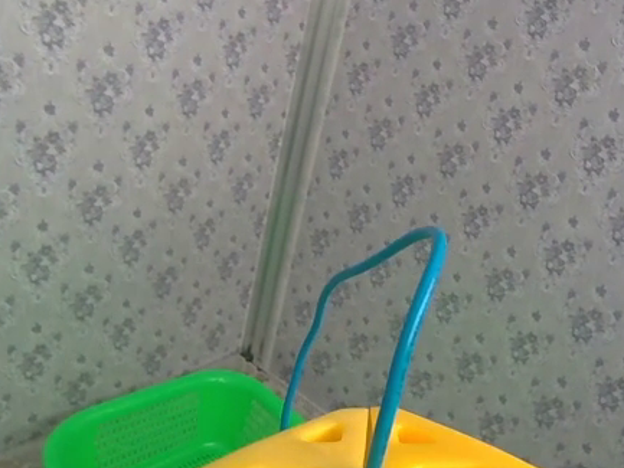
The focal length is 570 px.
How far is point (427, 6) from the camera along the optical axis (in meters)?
0.72

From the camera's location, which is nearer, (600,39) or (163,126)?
(600,39)

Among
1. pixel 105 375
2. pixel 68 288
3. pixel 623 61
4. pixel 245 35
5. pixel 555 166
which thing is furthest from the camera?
pixel 105 375

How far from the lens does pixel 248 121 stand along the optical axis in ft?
2.64

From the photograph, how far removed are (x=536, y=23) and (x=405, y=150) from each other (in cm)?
23.3

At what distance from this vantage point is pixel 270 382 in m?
0.95

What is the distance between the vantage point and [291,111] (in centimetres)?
85.7

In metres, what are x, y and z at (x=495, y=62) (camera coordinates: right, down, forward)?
(0.226, -0.212, 0.679)

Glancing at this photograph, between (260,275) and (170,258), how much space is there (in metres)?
0.20

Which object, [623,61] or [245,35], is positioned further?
[245,35]

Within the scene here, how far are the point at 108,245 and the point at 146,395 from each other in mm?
186

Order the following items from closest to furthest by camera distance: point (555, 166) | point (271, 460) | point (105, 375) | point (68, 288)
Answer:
point (271, 460) → point (555, 166) → point (68, 288) → point (105, 375)

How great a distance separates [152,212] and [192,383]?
0.22 m

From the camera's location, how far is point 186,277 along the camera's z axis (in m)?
0.83

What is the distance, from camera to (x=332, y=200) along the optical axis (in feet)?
2.87

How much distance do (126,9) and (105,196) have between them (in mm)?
211

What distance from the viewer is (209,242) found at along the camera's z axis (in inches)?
33.24

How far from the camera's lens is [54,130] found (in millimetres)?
603

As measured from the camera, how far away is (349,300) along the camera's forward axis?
2.893 ft

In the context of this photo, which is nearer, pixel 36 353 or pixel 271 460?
pixel 271 460

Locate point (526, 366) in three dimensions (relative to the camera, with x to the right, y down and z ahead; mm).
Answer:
(277, 172, 710)

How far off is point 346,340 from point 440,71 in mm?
433

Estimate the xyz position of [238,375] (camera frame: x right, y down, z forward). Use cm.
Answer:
(-9.4, 18.4, 74.8)
